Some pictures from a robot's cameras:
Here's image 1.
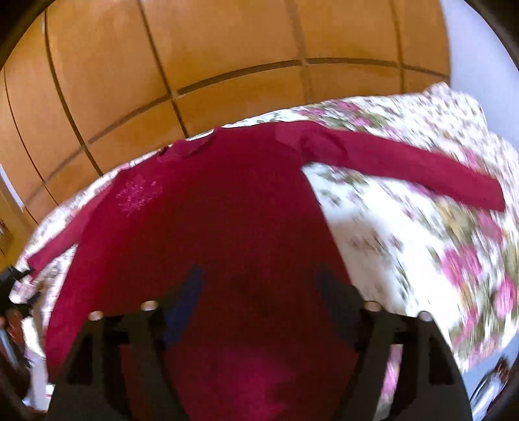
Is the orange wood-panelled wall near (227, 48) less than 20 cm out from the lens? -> no
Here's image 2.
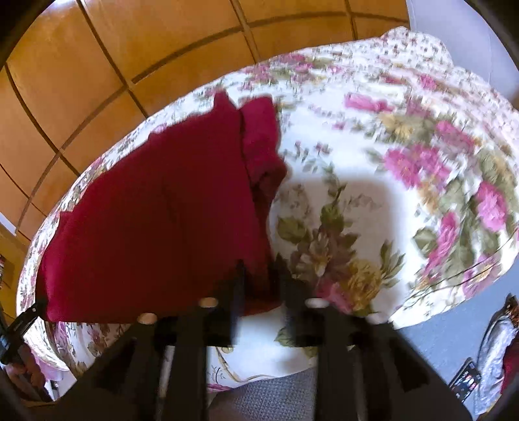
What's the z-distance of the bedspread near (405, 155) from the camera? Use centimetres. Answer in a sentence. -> The camera sees the bedspread near (405, 155) at a depth of 13.5 cm.
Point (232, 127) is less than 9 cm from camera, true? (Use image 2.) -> no
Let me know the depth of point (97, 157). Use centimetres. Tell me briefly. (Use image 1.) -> The z-distance from the camera to point (97, 157) is 51.0 cm.
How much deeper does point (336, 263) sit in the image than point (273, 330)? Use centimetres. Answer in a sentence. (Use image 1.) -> Compared with point (273, 330), point (336, 263) is farther from the lens by 3.8 cm.
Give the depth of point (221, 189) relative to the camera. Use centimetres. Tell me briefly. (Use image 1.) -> Point (221, 189) has a depth from the camera of 26.6 cm.
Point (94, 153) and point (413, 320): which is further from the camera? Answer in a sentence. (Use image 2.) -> Seen from the camera, of point (94, 153) and point (413, 320) the further one is point (94, 153).
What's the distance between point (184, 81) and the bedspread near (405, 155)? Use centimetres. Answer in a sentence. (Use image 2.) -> The 3D distance between point (184, 81) and the bedspread near (405, 155) comes to 59.0 cm.
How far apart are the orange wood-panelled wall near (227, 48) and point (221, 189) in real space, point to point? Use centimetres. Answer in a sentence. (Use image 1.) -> The distance separating the orange wood-panelled wall near (227, 48) and point (221, 189) is roughly 42.1 cm.
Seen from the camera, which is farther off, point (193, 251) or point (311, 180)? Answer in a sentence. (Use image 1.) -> Of the two, point (193, 251) and point (311, 180), the farther is point (311, 180).
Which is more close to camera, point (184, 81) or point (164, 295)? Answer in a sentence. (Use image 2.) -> Of point (164, 295) and point (184, 81), the one nearer the lens is point (164, 295).
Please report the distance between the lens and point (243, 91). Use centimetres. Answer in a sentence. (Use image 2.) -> The estimated depth of point (243, 91) from the camera is 32.6 cm.
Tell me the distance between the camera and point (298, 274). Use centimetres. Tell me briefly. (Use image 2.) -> The image puts point (298, 274) at a depth of 12.4 cm.
